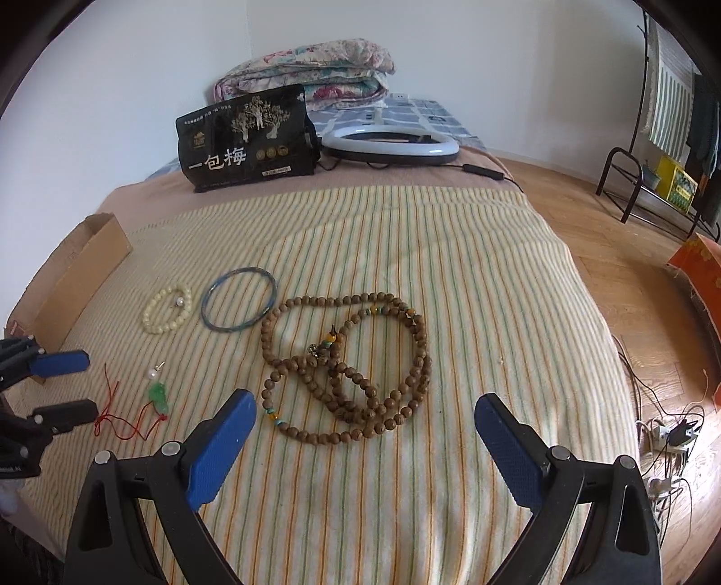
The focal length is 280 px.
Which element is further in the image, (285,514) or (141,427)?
(141,427)

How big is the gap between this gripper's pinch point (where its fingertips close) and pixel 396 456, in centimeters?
4.8

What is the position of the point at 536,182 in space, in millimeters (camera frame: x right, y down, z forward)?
(941, -708, 1165)

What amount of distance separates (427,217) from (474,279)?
0.315ft

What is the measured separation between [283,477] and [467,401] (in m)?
0.12

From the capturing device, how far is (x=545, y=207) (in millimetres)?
986

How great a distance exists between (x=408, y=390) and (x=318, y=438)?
0.06m

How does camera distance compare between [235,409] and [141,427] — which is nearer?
[235,409]

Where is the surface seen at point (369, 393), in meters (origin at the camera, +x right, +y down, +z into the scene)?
(0.004, 0.046, 0.153)

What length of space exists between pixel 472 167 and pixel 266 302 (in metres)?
0.37

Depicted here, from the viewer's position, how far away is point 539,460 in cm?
6.1

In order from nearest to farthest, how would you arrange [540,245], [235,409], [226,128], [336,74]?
[235,409], [540,245], [226,128], [336,74]

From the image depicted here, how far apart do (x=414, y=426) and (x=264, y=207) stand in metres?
0.30

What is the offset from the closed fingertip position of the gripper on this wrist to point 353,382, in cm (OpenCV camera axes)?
(-0.7, 0.8, 4.1)

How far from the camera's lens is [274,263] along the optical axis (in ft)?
0.80

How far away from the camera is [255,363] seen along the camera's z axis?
0.18 m

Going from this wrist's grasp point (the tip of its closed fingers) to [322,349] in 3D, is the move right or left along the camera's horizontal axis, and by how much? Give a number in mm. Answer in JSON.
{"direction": "left", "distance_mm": 27}

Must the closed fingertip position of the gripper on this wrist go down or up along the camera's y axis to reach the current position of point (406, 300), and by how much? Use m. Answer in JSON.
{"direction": "up", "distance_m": 0.045}

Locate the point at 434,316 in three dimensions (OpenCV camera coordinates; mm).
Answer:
(53, 3, 200)

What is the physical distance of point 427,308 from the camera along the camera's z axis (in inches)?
8.07

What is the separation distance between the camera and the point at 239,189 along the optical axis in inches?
14.95

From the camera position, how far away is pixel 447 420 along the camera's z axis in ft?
0.49

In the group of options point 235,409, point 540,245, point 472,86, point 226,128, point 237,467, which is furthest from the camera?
point 472,86

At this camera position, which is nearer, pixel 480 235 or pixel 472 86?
pixel 480 235

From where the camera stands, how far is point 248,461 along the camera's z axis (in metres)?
0.14

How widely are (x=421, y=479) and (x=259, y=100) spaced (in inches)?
18.68

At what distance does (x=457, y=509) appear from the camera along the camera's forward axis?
0.377 feet
